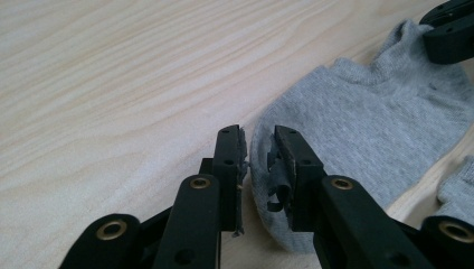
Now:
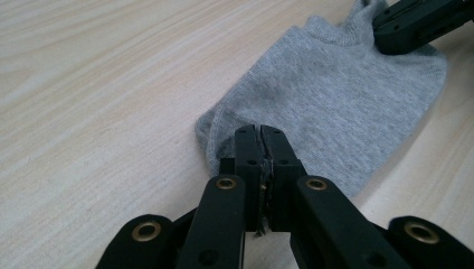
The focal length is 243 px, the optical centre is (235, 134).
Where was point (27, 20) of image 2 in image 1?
[135, 88]
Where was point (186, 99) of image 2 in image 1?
hidden
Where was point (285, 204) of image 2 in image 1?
on the gripper
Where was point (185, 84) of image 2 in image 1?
hidden
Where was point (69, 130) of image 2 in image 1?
hidden
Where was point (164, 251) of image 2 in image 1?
on the gripper
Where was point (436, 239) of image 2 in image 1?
on the gripper
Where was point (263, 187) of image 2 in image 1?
on the gripper
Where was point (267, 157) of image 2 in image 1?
on the gripper
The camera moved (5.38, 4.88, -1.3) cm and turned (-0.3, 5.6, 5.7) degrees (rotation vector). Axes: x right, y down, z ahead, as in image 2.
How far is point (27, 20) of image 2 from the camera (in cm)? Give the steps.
Match in image 1: (135, 88)
Lens distortion: small
With the camera's turn undone = (135, 88) rotated by (0.3, -5.6, -5.7) degrees = (101, 96)
Shift in y = 96 - 20 = 76 px
Pixels from centre = 96 - 134 = -38 px
Depth = (focal length × move down - pixels from centre × move ahead) / shift = (243 × 4.88 - (-38) × (-1.3)) / 76 = (1185.84 - 49.4) / 76 = 1136.44 / 76 = 15.0 cm
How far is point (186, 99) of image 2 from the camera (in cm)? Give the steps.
Match in image 1: hidden, so can't triangulate
Depth ≈ 13.1 cm
